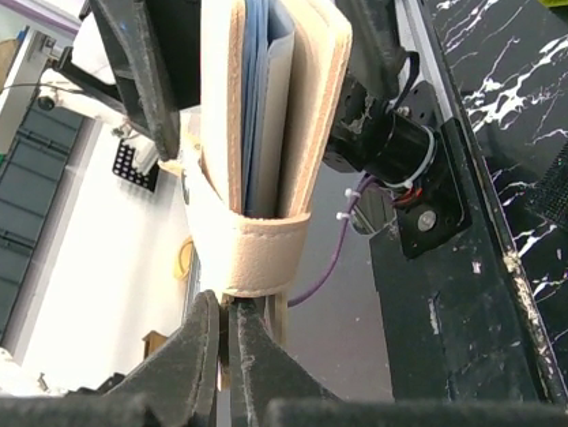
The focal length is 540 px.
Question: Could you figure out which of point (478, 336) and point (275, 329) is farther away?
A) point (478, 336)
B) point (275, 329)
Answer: A

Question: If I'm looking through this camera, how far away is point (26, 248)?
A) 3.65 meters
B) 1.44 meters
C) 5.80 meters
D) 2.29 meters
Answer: D

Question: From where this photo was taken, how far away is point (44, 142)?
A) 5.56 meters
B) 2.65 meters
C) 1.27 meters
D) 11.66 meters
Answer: B

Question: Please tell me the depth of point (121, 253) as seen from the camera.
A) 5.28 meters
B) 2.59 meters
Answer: B

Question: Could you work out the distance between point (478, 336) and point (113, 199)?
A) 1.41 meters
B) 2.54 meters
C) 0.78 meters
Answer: B

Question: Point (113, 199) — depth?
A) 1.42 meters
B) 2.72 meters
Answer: B

